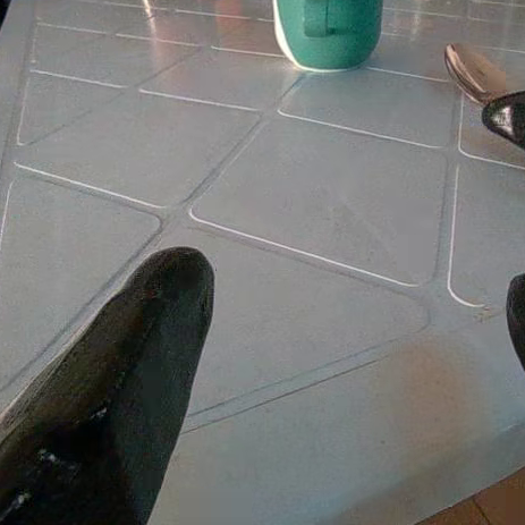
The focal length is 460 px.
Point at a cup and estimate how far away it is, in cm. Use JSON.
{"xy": [328, 20], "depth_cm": 29.9}
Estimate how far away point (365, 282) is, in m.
0.163
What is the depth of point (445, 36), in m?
0.424
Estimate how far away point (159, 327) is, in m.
0.072
